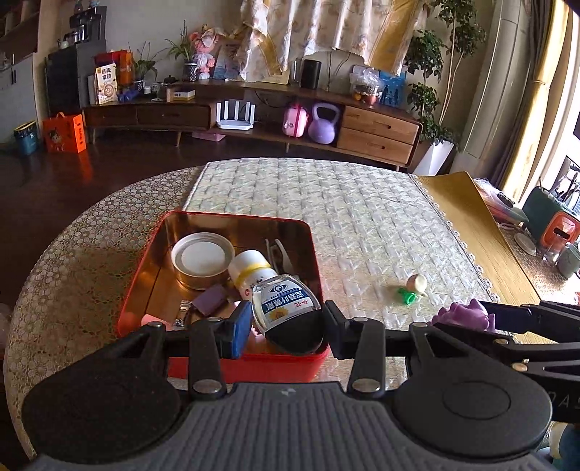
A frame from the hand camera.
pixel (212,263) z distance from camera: 0.3 metres.
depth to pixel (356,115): 1.5 metres.
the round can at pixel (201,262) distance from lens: 0.3 metres.
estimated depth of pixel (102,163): 1.5 metres.
